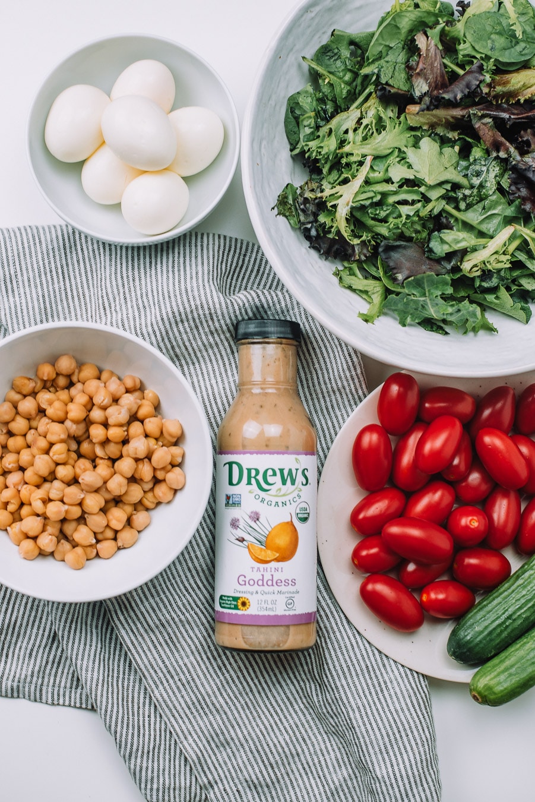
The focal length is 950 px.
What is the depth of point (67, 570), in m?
0.54
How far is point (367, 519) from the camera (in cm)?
57.4
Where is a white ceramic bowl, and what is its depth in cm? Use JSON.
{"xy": [103, 76], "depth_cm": 58.0}
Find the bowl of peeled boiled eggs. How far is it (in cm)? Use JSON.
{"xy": [132, 139], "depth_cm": 54.0}
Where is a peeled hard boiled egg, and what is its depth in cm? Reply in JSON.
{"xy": [75, 122], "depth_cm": 55.7}
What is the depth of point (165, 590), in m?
0.58
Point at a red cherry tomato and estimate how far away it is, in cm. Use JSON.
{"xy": [418, 540], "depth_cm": 55.1}
